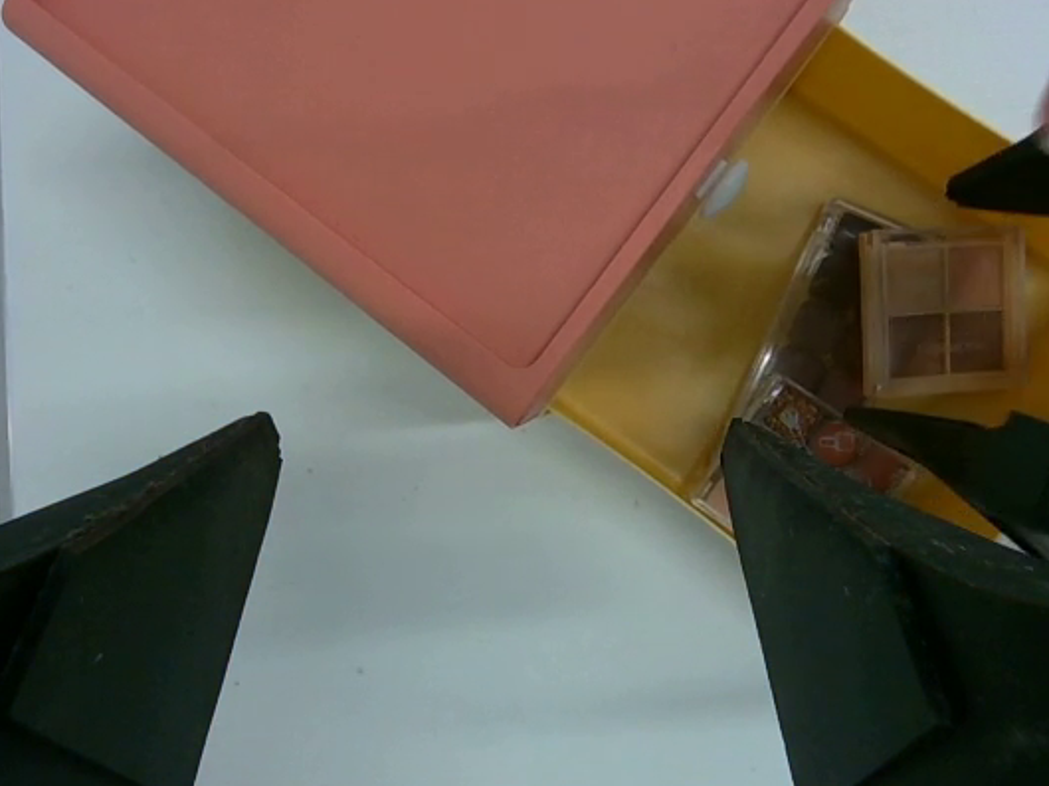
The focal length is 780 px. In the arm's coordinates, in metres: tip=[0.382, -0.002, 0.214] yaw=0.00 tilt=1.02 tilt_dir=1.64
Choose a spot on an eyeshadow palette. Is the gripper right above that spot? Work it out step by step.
Eyeshadow palette: pixel (943, 292)
Spot straight below the gripper: (574, 441)
Offset right in the image ~ 0.156 m
Offset up in the image ~ 0.059 m
Image right, in the arm's axes = (cos(yaw), sin(yaw)) = (cos(0.00), sin(0.00)) = (1.000, 0.000)
Image up, in the arm's axes = (-sin(yaw), cos(yaw)) = (0.000, 1.000)
Move = offset right * image right + offset up * image up = 0.156 * (1.000, 0.000) + 0.059 * (0.000, 1.000) = (0.156, 0.059) m
Target = tip + move = (0.382, -0.002) + (0.156, 0.059) = (0.538, 0.057) m
Distance to move = sqrt(0.156**2 + 0.059**2) = 0.167 m
Lined up (within 0.02 m)? 0.167 >= 0.02, so no
